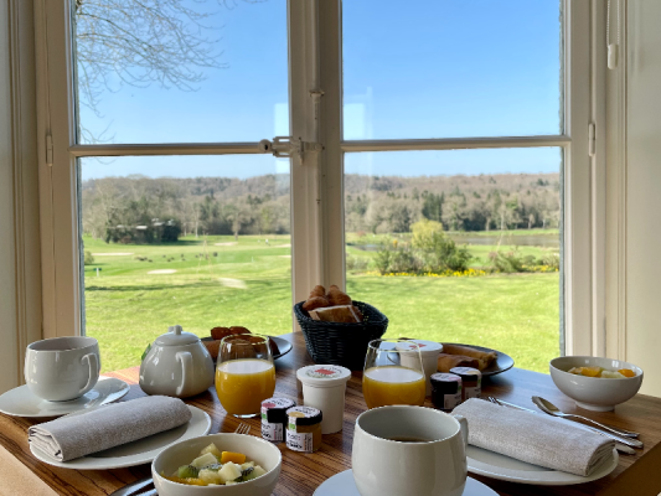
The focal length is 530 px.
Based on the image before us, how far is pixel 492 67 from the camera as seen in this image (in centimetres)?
207

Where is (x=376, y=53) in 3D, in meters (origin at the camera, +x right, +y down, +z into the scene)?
(0.18, -0.77, 2.09)

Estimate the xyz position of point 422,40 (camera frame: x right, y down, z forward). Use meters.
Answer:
(0.36, -0.82, 2.08)

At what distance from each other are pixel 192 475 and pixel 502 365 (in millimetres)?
777

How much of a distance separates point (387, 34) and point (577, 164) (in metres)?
0.89

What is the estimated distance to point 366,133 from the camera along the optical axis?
2111 millimetres

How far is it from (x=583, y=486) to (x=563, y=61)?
1.82m

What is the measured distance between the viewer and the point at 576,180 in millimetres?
2017

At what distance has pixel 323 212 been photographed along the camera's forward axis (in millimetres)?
2096

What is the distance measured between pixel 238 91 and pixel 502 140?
1.06 metres

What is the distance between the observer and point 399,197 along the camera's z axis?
2.12m

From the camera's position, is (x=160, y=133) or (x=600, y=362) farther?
(x=160, y=133)

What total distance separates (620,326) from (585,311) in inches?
5.4

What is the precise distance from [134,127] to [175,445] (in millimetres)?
1732

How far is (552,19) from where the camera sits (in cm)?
205

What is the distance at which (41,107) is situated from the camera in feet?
6.65

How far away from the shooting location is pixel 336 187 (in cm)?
210

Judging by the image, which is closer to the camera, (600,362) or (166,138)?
(600,362)

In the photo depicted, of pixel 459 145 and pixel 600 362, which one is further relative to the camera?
pixel 459 145

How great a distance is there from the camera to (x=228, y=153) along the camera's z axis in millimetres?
2099

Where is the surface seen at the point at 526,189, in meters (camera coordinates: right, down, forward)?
(0.77, -0.23, 2.08)
